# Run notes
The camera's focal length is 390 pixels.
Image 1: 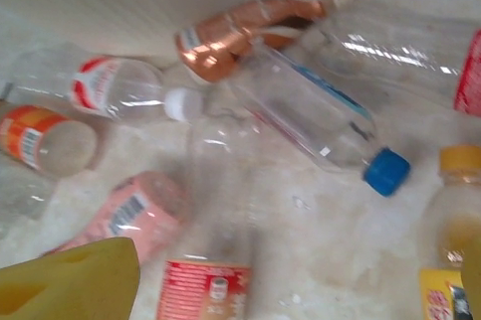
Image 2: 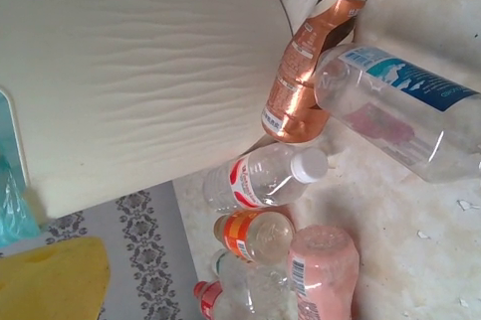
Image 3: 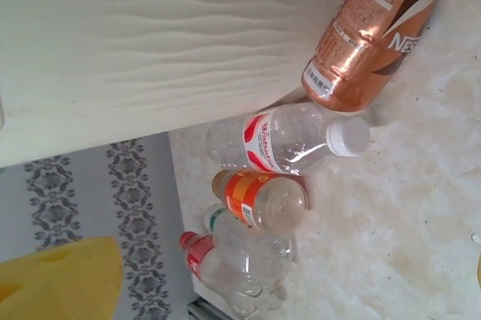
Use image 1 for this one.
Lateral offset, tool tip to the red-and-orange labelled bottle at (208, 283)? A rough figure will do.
It's 0.06m left.
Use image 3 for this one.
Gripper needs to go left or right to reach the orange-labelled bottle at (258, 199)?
Pretty sure it's left.
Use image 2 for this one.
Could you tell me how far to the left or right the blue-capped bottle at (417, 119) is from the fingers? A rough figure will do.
0.07m right.
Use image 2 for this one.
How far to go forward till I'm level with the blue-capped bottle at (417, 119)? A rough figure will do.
0.14m ahead.
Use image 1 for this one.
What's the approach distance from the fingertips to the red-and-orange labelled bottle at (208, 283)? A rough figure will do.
Around 0.12m forward.
